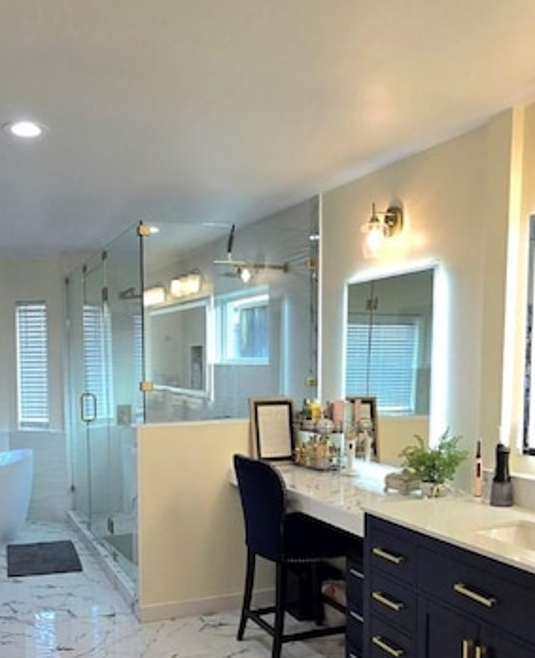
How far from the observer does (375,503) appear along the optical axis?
299 cm

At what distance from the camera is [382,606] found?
8.93ft

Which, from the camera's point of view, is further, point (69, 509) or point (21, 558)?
point (69, 509)

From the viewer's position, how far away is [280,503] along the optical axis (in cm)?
331

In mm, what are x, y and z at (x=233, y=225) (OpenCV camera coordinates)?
(-257, -661, 5263)

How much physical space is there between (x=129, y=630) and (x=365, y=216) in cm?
253

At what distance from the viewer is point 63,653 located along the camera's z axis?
11.0ft

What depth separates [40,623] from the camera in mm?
3764

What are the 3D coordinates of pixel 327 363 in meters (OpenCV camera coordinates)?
(0.33, 0.23, 4.30)

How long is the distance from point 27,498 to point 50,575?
3.61 ft

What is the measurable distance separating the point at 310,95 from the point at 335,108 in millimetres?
182

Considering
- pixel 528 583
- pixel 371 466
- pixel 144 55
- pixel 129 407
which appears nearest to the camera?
pixel 528 583

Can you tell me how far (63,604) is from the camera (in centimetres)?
410

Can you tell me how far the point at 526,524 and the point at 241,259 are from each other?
9.33 ft

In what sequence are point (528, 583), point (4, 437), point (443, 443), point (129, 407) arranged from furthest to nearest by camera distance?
point (4, 437), point (129, 407), point (443, 443), point (528, 583)

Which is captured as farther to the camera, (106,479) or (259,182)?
(106,479)

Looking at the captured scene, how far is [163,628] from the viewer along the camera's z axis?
3.76 m

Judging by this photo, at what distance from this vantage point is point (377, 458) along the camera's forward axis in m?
3.83

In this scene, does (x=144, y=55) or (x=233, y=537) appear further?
(x=233, y=537)

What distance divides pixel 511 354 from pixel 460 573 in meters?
1.03

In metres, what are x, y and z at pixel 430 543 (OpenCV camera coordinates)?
(0.56, 0.75, 2.50)

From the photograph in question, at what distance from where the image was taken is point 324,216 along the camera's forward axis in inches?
174

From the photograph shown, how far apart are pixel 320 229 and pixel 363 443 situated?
1282 mm
